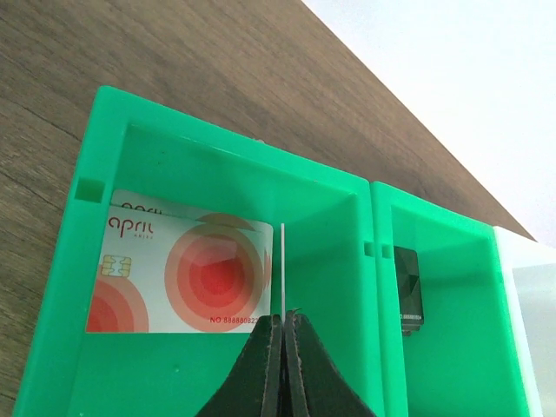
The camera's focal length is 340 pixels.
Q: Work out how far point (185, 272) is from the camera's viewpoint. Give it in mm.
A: about 163 mm
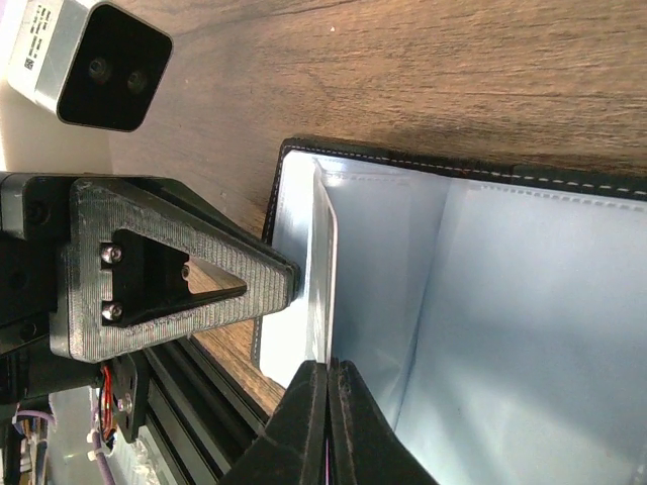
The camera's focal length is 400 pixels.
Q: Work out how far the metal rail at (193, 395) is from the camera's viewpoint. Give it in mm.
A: about 249 mm
